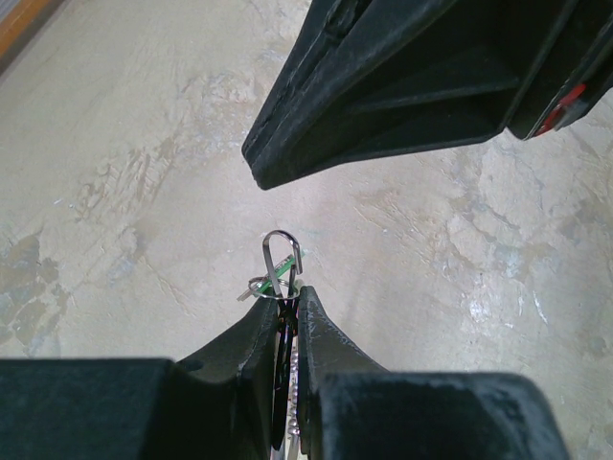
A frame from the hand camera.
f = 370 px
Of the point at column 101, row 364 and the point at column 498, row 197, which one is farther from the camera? The point at column 498, row 197
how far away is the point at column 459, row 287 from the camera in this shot 261 mm
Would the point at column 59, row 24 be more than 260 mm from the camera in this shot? Yes
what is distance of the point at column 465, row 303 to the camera 258 mm
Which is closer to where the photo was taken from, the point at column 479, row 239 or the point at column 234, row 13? The point at column 479, row 239
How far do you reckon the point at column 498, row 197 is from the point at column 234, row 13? 294 mm
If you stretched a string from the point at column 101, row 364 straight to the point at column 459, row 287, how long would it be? 261 mm
